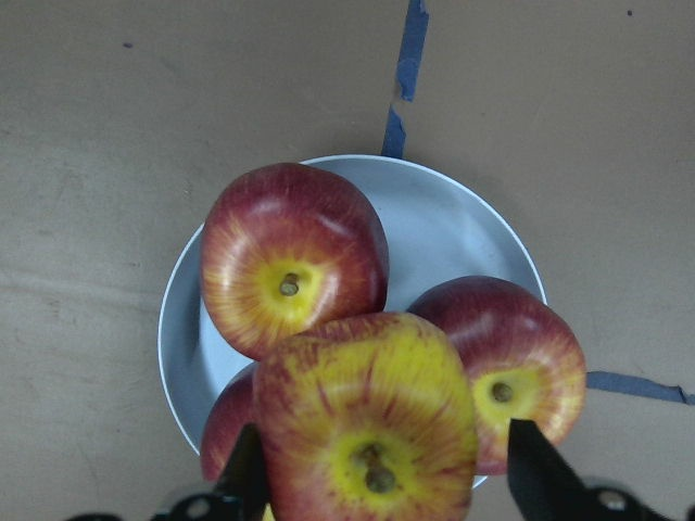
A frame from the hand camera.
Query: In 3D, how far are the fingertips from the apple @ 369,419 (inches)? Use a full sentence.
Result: From the end effector fingertips to the apple @ 369,419 it is 1.4 in.
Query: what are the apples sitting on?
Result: the apples are on a round, pale blue-white plate.
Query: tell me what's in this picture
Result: a top-down view of several red and yellow apples on a light round plate, with dark gripper fingers at the bottom edge and strips of blue tape on the brownish surface.
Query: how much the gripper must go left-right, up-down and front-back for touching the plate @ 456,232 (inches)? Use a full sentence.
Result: In the tool frame, the plate @ 456,232 is offset from the fingertips by 1.5 in right, 2.4 in up and 3.4 in forward.
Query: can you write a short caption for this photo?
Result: red and yellow apples piled on a pale plate, seen from above by a gripper.
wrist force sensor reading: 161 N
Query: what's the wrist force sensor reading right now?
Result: 161 N
